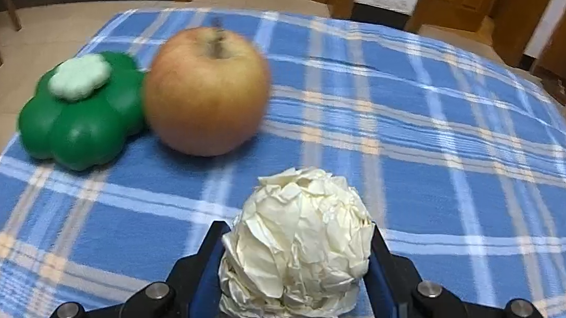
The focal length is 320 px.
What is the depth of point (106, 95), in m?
0.15
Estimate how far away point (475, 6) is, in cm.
198.0
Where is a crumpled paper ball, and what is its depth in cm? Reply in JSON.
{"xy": [299, 251], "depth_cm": 8.6}
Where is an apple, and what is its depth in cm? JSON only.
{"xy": [207, 97], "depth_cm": 13.6}
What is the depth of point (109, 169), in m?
0.15
